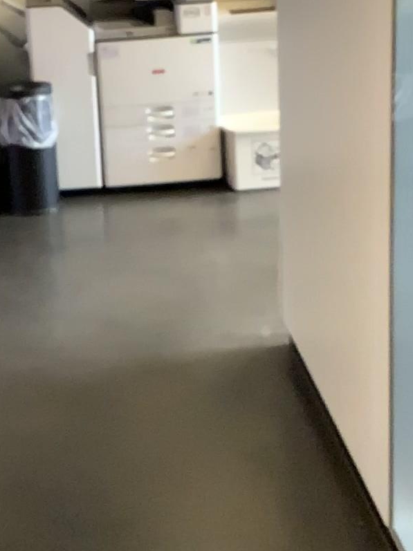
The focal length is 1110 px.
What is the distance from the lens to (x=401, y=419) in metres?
2.46

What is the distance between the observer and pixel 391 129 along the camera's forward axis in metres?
2.26

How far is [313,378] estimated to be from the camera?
330 cm

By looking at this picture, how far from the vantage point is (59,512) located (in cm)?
282

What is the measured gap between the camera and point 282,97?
120 inches

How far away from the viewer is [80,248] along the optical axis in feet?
15.2

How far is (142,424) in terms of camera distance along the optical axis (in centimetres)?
322

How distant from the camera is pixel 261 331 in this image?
12.6 feet

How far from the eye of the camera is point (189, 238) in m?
4.71
